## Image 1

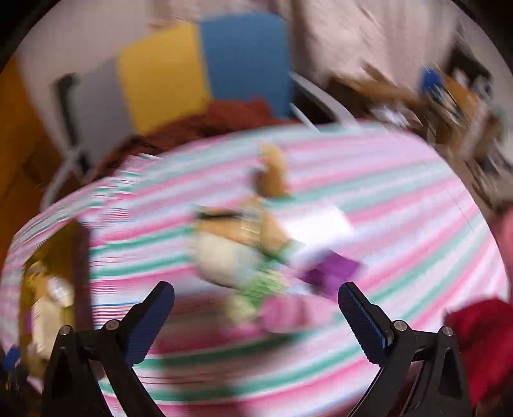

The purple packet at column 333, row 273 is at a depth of 202 millimeters.
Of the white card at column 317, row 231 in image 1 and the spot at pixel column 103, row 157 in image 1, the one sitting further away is the spot at pixel column 103, row 157 in image 1.
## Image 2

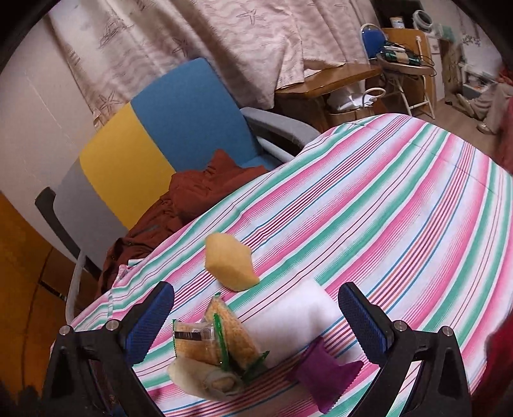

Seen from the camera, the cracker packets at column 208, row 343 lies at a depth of 173 millimeters.
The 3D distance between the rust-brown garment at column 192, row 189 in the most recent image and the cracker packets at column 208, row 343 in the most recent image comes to 303 millimeters.
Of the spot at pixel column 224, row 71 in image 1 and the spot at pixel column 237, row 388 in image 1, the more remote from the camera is the spot at pixel column 224, row 71 in image 1.
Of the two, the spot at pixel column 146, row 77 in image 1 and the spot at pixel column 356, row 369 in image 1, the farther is the spot at pixel column 146, row 77 in image 1.
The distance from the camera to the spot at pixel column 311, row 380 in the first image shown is 162 millimeters.
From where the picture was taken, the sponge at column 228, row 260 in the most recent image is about 216 millimeters away.
